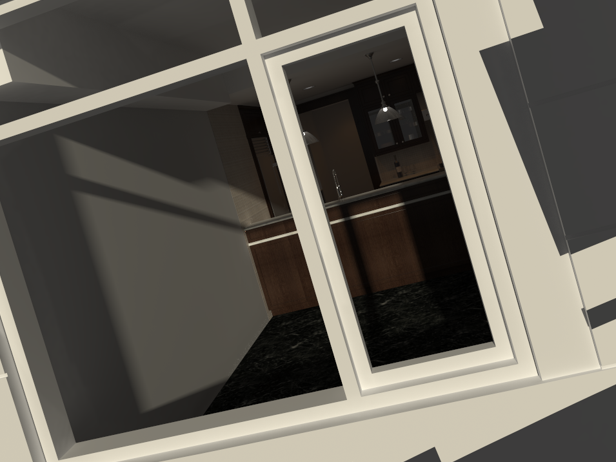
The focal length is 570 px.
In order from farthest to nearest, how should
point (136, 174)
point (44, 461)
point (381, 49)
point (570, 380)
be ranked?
1. point (381, 49)
2. point (136, 174)
3. point (44, 461)
4. point (570, 380)

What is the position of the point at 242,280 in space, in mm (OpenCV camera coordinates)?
(-697, 516, 6111)

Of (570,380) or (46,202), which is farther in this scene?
(46,202)

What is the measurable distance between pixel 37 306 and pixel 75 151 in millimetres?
1116

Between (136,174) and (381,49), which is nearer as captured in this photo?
(136,174)

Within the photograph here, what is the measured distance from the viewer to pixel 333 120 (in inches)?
509

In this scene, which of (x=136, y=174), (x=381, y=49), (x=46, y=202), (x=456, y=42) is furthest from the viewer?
(x=381, y=49)

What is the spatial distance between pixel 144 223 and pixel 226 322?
1496mm

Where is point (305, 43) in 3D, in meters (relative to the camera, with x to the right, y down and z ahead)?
(-0.01, -0.80, 2.37)

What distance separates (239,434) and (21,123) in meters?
1.73

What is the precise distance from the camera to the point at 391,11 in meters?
2.26

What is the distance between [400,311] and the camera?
18.3 ft

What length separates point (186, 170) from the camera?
17.6 feet

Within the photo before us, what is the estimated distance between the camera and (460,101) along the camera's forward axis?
7.42 ft

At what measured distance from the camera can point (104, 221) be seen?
386cm

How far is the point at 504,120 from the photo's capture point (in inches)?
86.8

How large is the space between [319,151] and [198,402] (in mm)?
8622

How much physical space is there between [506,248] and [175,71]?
1.57m

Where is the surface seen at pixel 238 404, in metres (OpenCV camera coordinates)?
(-0.54, 1.34, 4.58)

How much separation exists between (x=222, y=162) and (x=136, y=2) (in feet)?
9.43

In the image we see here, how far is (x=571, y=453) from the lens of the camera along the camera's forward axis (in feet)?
7.81

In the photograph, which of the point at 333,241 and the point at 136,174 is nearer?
the point at 333,241

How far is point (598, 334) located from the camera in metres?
2.28
